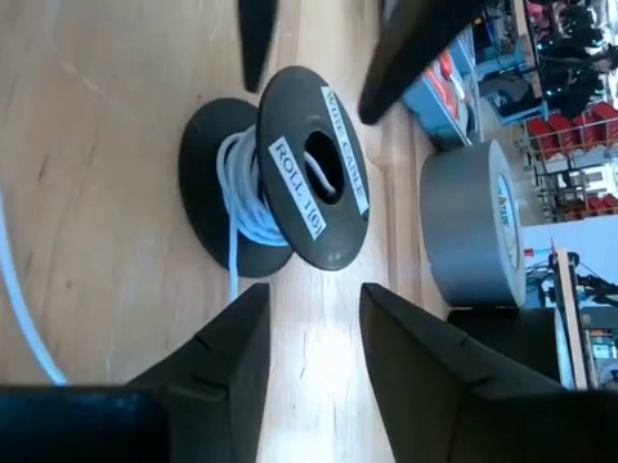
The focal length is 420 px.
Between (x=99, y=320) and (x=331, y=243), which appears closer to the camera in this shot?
(x=99, y=320)

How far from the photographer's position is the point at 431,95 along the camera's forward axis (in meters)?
0.310

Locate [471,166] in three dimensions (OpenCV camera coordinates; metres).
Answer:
(0.122, -0.049, 0.321)

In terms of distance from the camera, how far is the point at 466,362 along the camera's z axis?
65mm

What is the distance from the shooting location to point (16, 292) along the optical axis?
0.088 metres

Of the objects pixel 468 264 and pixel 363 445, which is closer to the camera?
pixel 363 445

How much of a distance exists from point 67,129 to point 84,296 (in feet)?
0.144

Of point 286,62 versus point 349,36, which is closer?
point 286,62

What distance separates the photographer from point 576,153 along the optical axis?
13.993 ft

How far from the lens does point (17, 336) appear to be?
0.285 ft

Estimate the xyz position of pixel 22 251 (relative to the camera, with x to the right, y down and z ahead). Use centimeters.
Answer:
(-6.6, 0.5, 9.0)

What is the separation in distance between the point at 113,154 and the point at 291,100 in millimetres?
55

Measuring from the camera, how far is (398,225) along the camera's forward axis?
291 millimetres

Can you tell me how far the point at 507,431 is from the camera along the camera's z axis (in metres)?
0.050

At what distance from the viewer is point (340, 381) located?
0.649 ft

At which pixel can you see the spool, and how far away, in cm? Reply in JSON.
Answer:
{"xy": [277, 171], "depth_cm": 11.6}

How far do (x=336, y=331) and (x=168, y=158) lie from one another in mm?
118

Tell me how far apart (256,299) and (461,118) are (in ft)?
1.254
